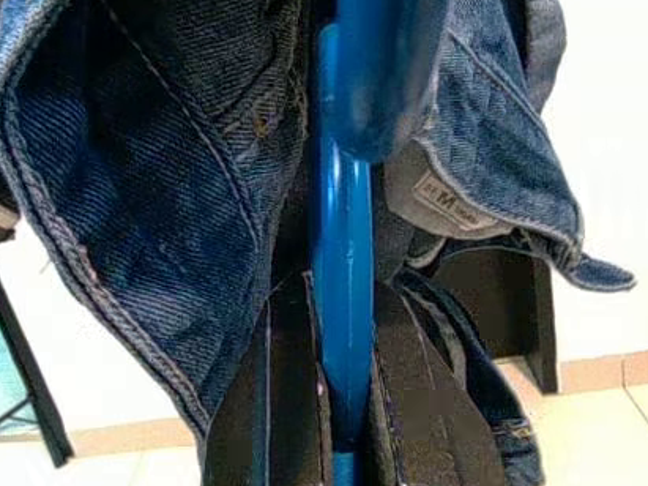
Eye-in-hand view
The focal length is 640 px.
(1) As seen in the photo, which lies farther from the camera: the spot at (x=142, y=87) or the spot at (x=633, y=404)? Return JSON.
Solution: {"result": "spot at (x=633, y=404)"}
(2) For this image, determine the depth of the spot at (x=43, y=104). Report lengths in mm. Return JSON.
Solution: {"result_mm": 90}
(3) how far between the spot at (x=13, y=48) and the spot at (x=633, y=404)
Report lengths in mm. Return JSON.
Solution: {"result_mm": 1331}
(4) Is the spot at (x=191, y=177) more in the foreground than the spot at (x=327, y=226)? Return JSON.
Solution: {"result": false}
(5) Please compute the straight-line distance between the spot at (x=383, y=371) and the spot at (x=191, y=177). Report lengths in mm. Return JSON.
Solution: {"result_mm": 54}
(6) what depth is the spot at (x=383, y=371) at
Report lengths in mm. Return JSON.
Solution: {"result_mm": 78}
